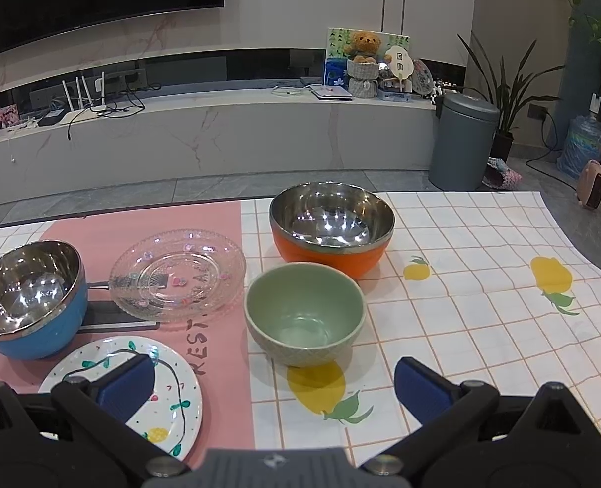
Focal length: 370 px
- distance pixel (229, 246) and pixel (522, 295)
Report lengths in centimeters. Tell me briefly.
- Pixel (229, 246) and pixel (522, 295) are 36.5cm apart.
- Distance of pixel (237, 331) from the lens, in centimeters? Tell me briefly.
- Along the camera's viewing axis, pixel (237, 331) is 33.5cm out.
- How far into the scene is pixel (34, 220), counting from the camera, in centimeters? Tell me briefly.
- Looking through the camera, pixel (34, 220) is about 123.6cm away.
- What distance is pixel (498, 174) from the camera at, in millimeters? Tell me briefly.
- The z-distance from the camera to pixel (498, 174) is 1533mm.
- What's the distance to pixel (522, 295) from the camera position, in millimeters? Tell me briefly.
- From where the picture was taken, pixel (522, 295) is about 395mm away.
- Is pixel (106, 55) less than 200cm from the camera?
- yep
